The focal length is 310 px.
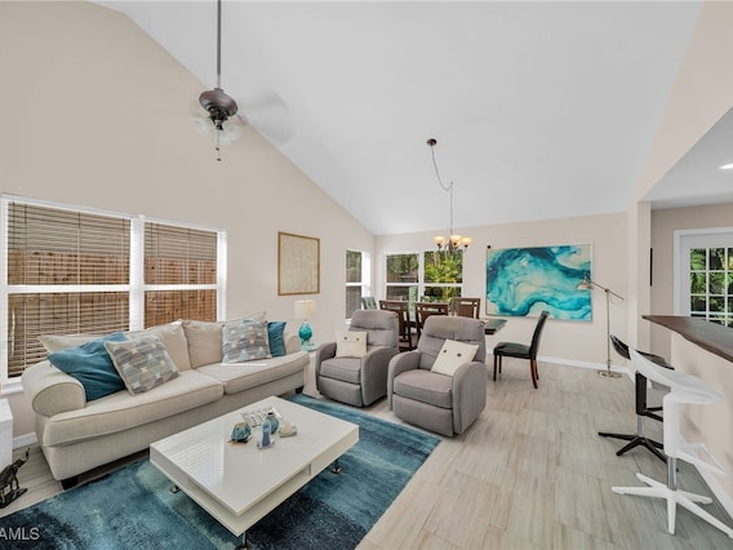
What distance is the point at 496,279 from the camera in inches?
208

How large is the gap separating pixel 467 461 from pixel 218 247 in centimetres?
356

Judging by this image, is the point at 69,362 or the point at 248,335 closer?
the point at 69,362

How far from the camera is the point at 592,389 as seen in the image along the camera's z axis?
12.2ft

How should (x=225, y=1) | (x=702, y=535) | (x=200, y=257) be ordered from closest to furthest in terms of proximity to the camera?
(x=702, y=535)
(x=225, y=1)
(x=200, y=257)

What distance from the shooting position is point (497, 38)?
2.48 metres

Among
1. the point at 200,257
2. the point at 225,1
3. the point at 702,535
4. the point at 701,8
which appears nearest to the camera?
the point at 702,535

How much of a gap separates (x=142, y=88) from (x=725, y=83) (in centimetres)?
463

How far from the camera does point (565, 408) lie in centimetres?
317

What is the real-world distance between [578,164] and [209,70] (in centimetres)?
443

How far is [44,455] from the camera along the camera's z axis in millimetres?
2236

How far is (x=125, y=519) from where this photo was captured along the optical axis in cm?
169

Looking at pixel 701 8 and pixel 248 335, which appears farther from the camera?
pixel 248 335

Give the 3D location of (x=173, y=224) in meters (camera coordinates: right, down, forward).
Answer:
(-2.18, -0.57, 3.42)

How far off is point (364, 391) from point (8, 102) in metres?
3.82

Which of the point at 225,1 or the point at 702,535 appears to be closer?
the point at 702,535

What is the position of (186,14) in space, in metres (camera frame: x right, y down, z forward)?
(-1.72, -2.48, 2.90)

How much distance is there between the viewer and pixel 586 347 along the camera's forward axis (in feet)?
15.2

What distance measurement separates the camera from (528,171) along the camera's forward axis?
396cm

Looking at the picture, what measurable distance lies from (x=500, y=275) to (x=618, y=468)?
11.1 ft

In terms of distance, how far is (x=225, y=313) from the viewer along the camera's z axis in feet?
12.7

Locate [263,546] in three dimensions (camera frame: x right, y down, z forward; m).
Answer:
(-0.52, 1.37, 1.54)

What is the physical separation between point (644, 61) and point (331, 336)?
5.00 meters
